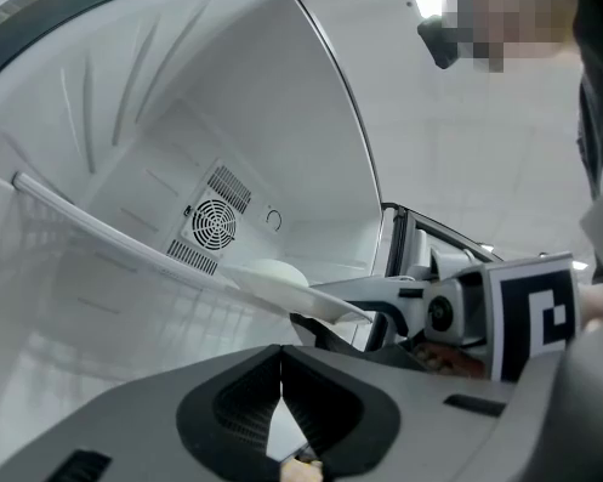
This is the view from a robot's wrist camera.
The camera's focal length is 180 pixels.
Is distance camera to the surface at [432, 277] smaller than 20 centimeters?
yes
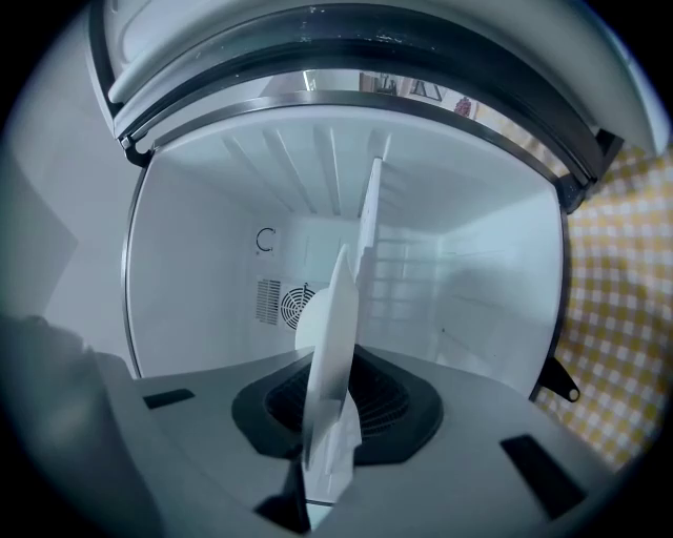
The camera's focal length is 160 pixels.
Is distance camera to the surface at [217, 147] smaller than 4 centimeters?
no
